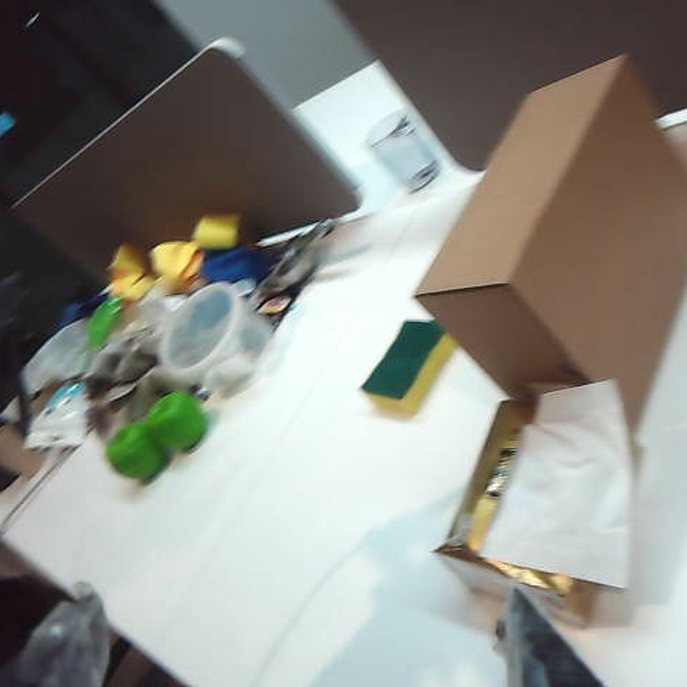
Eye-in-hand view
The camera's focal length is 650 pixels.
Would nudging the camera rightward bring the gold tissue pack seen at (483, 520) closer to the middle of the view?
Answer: yes
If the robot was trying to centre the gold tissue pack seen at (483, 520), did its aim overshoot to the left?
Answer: yes
